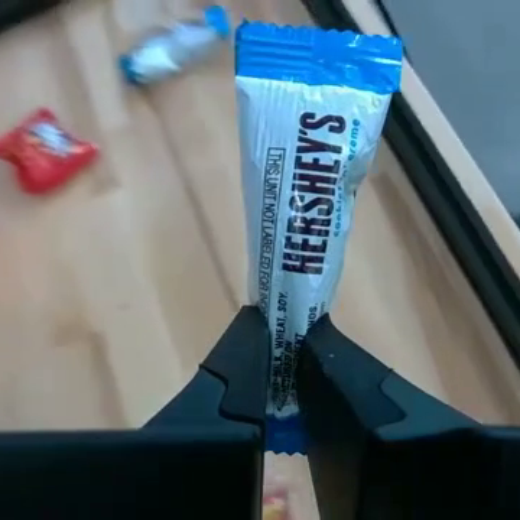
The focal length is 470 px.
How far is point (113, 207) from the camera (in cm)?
34.7
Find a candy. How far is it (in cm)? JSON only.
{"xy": [317, 77], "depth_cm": 8.5}
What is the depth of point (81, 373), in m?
0.314
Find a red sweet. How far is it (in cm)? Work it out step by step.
Position in the image: (46, 153)
Edge pixels: (16, 176), (58, 126)
Apparent span = sqrt((58 - 16)^2 + (176 - 126)^2) = 65 px
Actual span: about 4.9 cm
Distance = focal length * actual span / apparent span = 470 * 4.9 / 65 = 35.4 cm
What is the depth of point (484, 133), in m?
1.178
